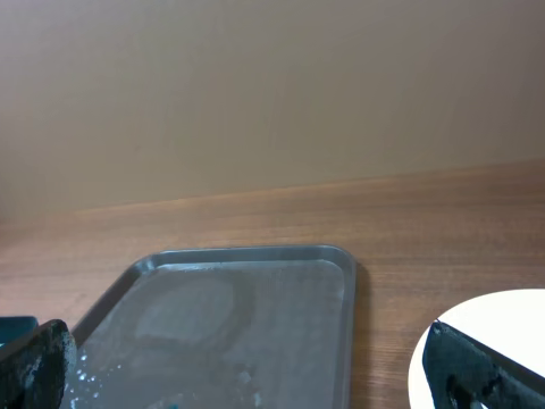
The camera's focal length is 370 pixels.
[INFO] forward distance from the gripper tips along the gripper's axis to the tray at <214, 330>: 21.1 cm
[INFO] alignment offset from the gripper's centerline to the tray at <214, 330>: left 3.5 cm, down 19.8 cm
